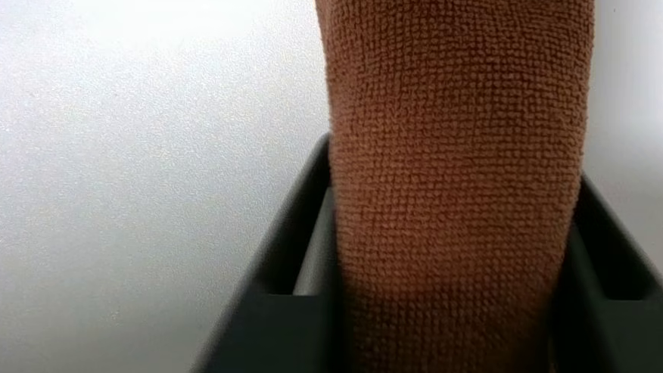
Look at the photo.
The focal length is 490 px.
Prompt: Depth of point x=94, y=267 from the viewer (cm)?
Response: About 14.3 centimeters.

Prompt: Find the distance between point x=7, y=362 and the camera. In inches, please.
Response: About 5.6 inches.

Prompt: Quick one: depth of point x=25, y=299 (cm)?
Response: About 14.3 centimeters.

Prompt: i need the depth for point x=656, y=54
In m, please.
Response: About 0.144 meters.

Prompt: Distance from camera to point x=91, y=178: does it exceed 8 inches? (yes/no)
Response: No.

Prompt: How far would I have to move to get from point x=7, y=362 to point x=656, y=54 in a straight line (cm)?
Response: About 20.9 centimeters.

